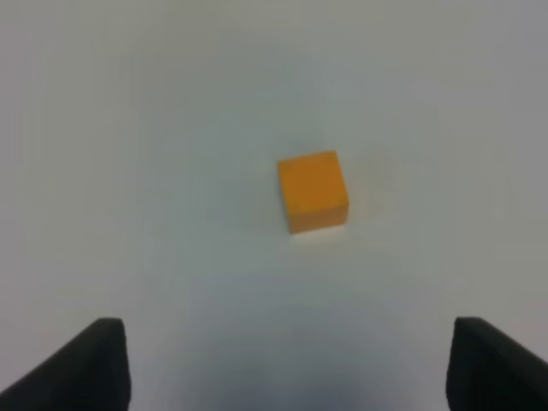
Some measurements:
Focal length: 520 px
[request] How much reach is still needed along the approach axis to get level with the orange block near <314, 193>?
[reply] 18.5 centimeters
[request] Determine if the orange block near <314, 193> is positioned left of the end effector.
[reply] no
